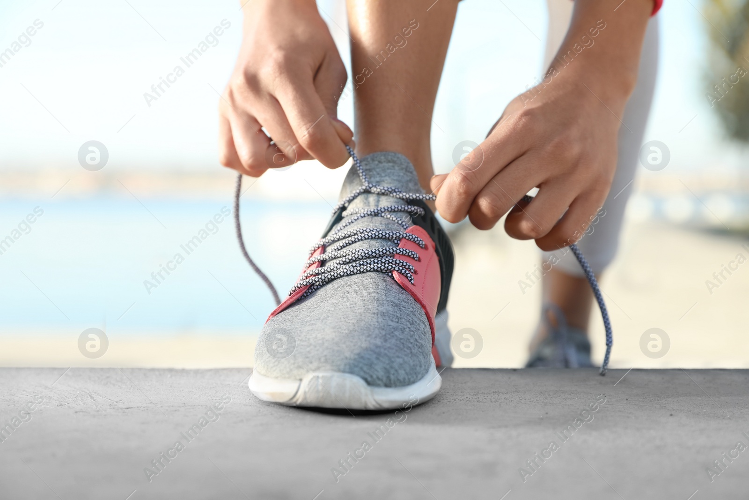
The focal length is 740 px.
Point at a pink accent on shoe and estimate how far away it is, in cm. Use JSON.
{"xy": [422, 275], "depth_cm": 43.5}
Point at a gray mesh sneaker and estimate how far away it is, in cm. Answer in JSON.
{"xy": [362, 300], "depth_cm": 39.2}
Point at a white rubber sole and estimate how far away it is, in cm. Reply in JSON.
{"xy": [343, 391], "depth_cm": 34.1}
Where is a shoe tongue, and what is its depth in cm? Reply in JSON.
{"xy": [381, 177], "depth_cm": 47.0}
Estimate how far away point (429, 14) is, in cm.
49.9
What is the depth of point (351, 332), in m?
0.363
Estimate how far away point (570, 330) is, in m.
0.604
